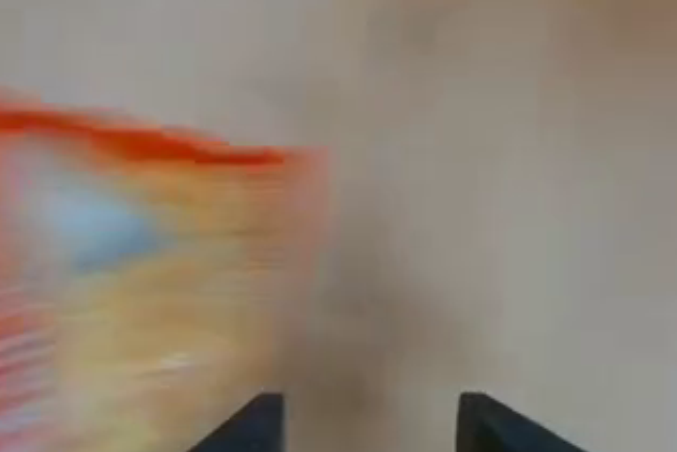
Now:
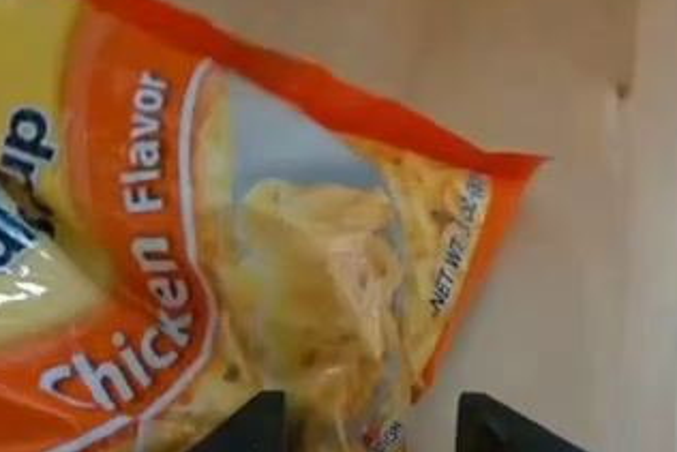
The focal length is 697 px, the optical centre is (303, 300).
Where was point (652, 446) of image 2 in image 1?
[644, 412]
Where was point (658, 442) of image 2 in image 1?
[649, 409]
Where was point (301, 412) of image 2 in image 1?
moved
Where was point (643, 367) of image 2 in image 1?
[651, 356]
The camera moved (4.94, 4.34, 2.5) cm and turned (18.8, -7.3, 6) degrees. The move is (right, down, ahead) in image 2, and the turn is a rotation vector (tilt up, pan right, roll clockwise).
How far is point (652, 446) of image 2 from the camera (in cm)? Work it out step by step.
In image 1: (644, 412)
Lens distortion: small
Corrected for the turn = (644, 412) rotated by (-18.8, 7.3, -6) degrees = (836, 639)
Shift in y = 639 − 446 = 193 px
Pixels from centre = 639 − 300 = 339 px
Depth = (focal length × move down − pixels from centre × move ahead) ÷ shift = (697 × 4.34 − 339 × 2.5) ÷ 193 = (3024.98 − 847.5) ÷ 193 = 2177.48 ÷ 193 = 11.3 cm
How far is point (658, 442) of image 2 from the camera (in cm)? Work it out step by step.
In image 1: (649, 409)
Lens distortion: small
Corrected for the turn = (649, 409) rotated by (-18.8, 7.3, -6) degrees = (841, 635)
Shift in y = 635 − 442 = 193 px
Pixels from centre = 635 − 300 = 335 px
Depth = (focal length × move down − pixels from centre × move ahead) ÷ shift = (697 × 4.34 − 335 × 2.5) ÷ 193 = (3024.98 − 837.5) ÷ 193 = 2187.48 ÷ 193 = 11.3 cm
